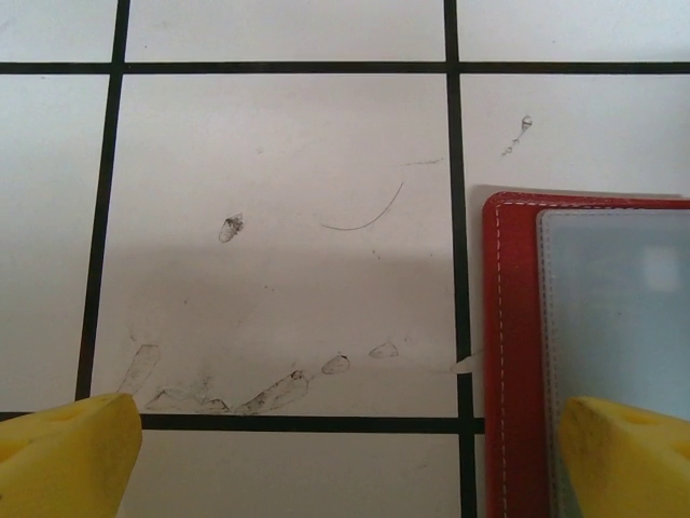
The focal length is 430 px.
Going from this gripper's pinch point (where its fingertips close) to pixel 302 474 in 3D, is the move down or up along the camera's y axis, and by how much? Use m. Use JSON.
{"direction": "down", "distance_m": 0.019}

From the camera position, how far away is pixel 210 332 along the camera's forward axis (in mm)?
113

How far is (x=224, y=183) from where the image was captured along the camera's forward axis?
11.9 centimetres

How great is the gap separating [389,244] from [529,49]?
2.86 inches

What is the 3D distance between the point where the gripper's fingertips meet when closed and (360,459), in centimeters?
2.1

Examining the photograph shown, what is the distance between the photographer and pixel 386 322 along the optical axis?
4.43 inches

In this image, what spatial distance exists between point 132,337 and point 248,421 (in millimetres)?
38

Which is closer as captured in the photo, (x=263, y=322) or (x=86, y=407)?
(x=86, y=407)

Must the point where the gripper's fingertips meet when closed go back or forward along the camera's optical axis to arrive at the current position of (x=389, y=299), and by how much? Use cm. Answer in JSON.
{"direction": "forward", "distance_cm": 2.0}

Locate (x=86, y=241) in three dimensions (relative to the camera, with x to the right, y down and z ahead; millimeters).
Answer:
(-71, -6, 117)

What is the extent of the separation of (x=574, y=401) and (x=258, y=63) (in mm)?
120

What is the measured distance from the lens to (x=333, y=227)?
11.7 cm

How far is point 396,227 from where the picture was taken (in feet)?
0.383

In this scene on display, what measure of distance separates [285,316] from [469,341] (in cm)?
4.9

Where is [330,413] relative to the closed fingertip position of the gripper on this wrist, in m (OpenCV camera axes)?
(-0.005, 0.005, 0.015)

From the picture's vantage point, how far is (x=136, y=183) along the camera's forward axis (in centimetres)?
12.0

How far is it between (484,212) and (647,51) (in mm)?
71

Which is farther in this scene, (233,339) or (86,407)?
(233,339)

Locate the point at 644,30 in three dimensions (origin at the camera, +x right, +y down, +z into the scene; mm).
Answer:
(89, -68, 125)

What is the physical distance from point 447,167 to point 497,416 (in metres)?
0.067

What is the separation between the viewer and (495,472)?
0.104 m

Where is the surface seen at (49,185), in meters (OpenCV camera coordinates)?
(-0.084, -0.022, 0.120)

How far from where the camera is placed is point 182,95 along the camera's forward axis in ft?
0.407

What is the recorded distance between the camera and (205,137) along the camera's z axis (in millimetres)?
122

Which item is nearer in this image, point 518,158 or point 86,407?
point 86,407
